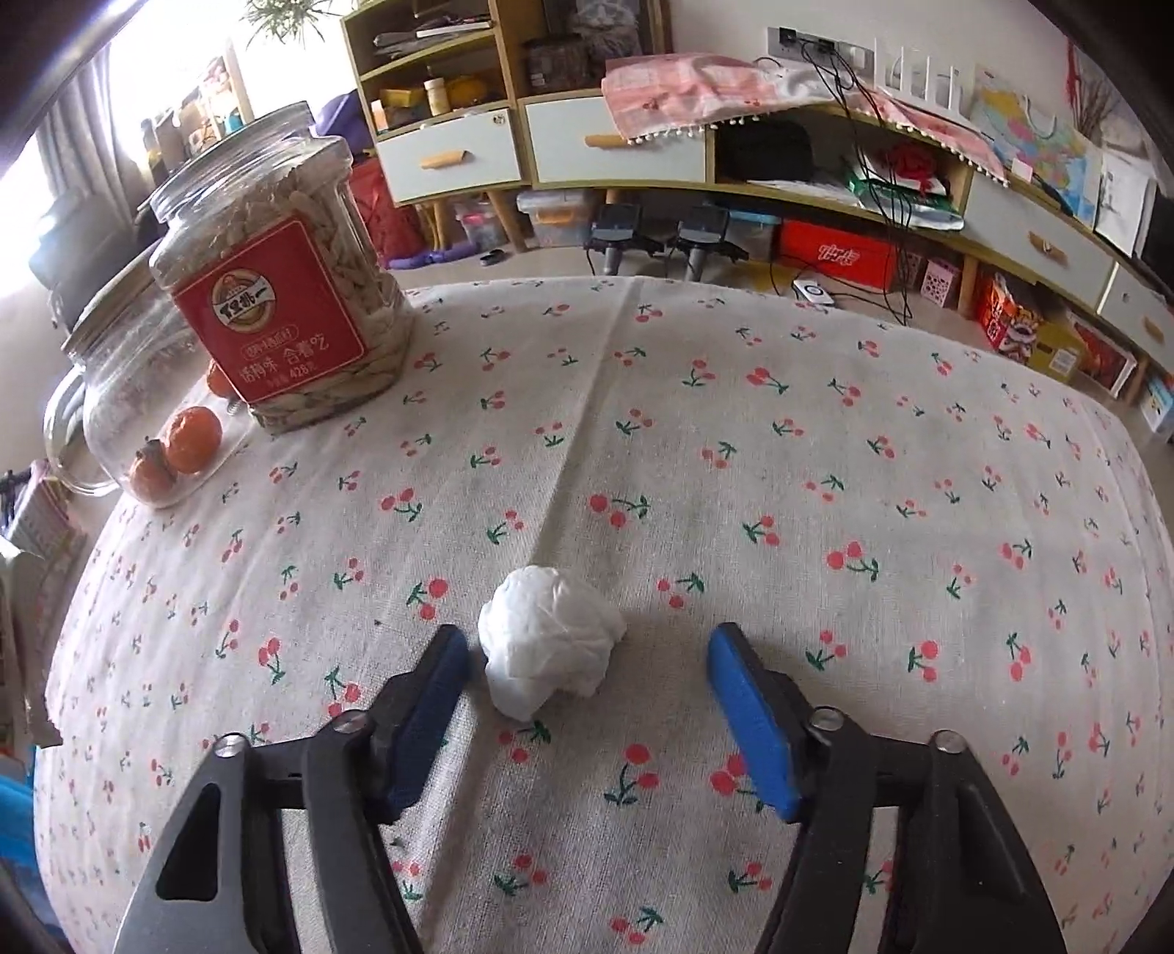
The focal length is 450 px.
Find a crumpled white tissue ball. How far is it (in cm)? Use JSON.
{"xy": [546, 646], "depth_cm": 9.9}
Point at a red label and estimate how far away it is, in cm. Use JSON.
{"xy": [285, 299], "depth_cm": 13.7}
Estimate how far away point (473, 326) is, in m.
0.209
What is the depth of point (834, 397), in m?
0.162
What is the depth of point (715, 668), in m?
0.108
